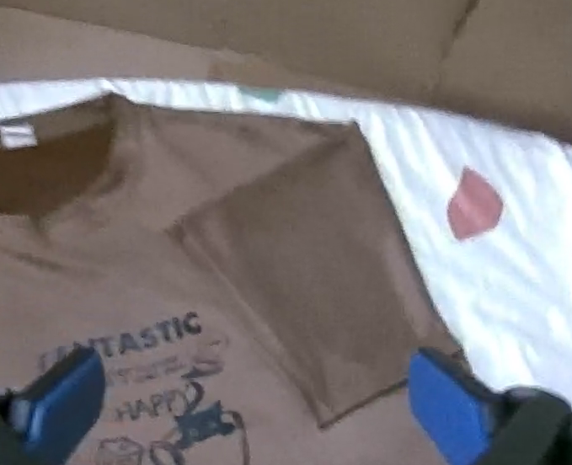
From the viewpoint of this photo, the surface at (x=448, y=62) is 51 centimetres away.
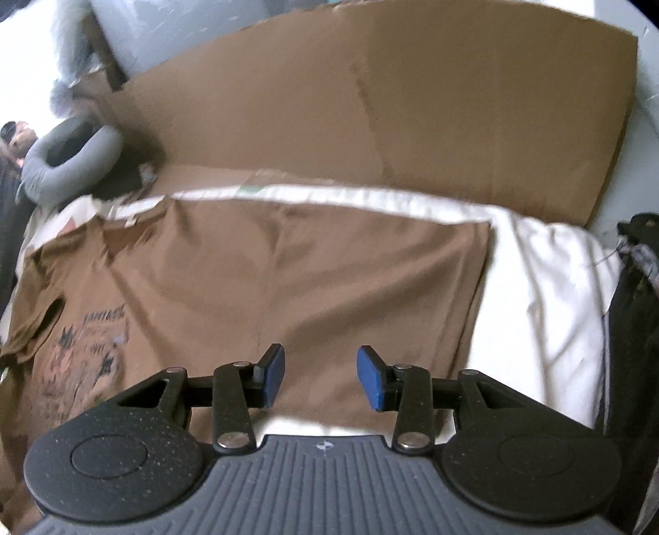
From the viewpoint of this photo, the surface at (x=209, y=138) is 44 centimetres away.
